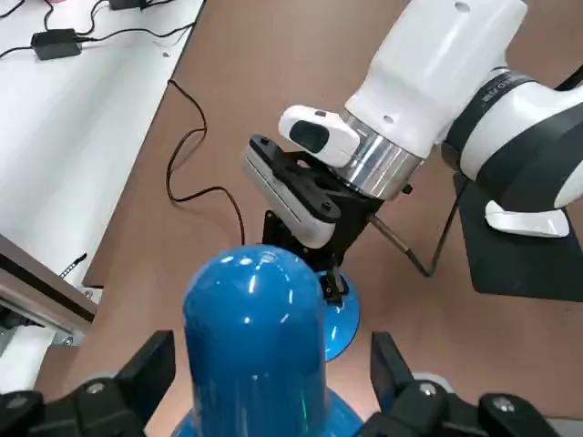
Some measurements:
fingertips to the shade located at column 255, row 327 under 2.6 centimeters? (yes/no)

No.

